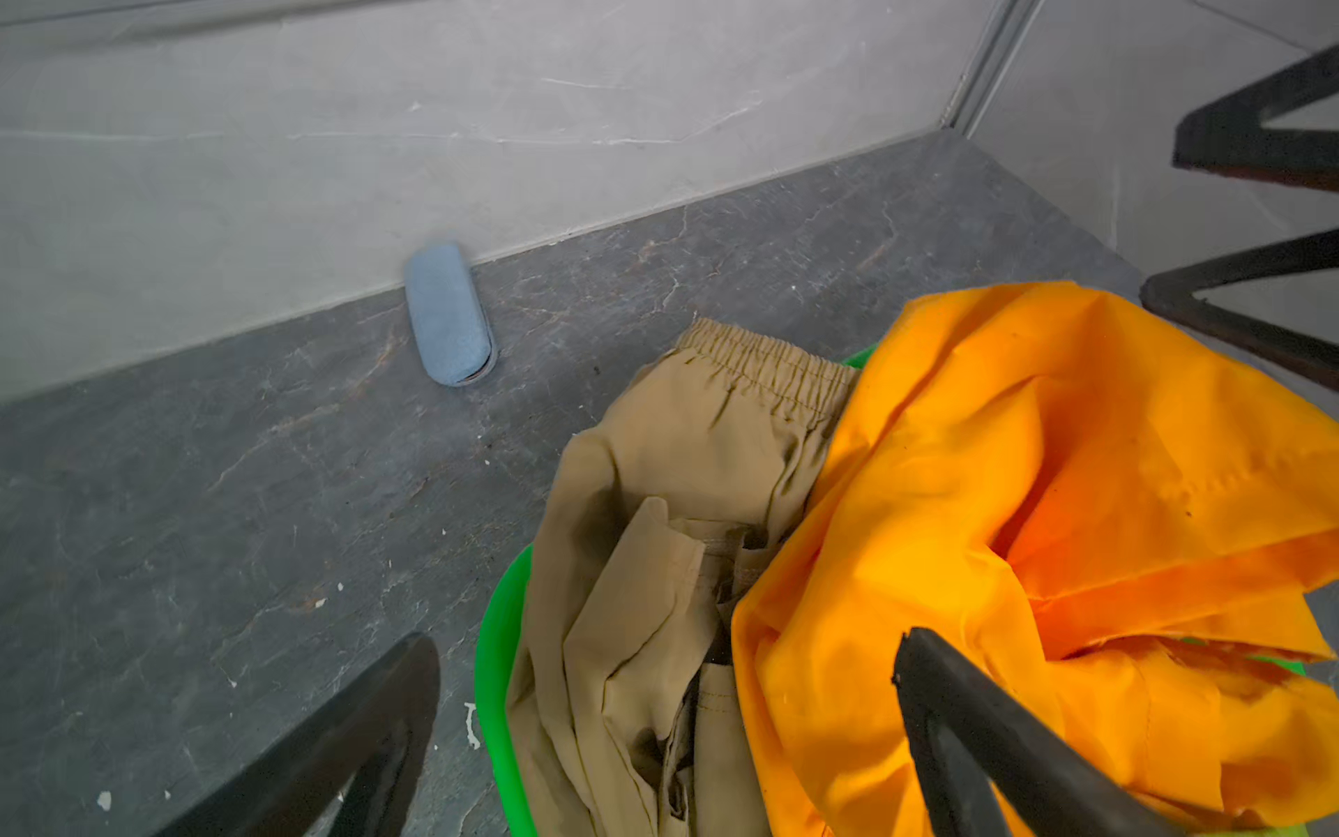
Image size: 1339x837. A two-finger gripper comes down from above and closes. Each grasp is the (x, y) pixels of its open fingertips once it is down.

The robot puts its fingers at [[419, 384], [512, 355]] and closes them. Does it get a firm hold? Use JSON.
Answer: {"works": false, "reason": "off_balance"}

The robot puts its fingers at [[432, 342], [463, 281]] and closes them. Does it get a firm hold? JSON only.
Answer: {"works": false, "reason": "too_narrow"}

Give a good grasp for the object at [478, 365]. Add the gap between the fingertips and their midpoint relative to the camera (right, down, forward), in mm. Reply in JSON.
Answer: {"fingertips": [[407, 335], [493, 305]], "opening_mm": 81, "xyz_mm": [-208, -70, 447]}

